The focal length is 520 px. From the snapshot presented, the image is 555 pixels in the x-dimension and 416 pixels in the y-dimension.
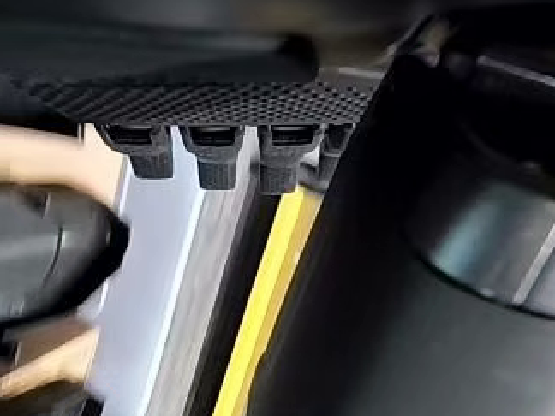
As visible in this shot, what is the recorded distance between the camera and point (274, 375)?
0.211 feet

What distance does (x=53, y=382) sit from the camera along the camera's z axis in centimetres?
47.6

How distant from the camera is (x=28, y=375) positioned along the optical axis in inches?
17.58

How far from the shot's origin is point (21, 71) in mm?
62

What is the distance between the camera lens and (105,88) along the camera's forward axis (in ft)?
0.263

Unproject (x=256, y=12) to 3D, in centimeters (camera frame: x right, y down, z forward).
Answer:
(-0.2, -1.9, 5.1)

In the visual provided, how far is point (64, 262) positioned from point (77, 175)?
0.081 meters

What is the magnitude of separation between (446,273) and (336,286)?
0.038 feet

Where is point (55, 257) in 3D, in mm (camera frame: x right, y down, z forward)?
(-195, 44, 446)

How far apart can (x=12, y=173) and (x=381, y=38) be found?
0.391 m

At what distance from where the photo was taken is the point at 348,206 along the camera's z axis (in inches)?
2.16

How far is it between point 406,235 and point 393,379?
16 mm

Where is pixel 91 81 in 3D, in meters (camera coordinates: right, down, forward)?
(-0.025, -0.017, 0.070)

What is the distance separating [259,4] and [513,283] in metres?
0.035

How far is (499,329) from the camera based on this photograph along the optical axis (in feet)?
0.164

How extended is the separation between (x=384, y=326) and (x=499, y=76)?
26mm

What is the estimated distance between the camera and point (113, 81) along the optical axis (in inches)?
2.81

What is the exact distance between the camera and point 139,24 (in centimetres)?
5.3
